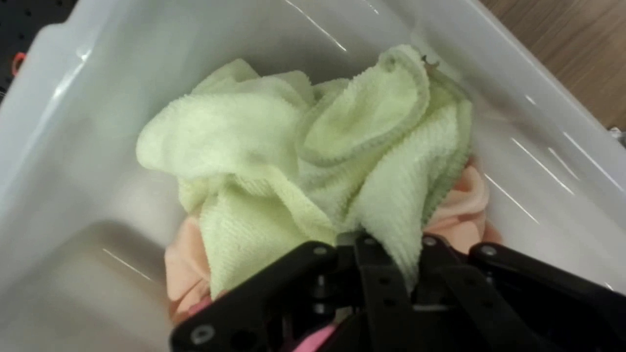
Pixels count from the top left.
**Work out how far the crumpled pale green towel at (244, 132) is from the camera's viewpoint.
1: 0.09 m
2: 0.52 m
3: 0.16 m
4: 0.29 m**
3

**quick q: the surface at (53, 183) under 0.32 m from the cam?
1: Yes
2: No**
1

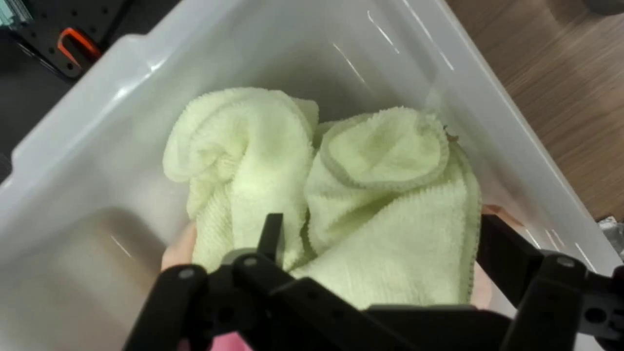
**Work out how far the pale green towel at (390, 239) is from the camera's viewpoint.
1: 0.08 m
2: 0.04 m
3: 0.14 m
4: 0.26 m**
3

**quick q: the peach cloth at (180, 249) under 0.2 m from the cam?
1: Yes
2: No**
2

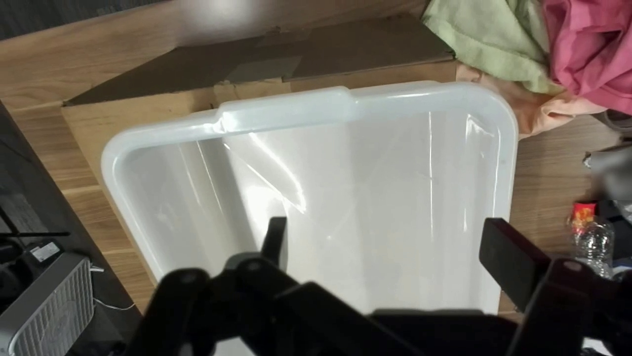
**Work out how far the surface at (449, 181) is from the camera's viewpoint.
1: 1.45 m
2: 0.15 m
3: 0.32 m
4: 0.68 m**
3

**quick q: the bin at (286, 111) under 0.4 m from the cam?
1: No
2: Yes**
2

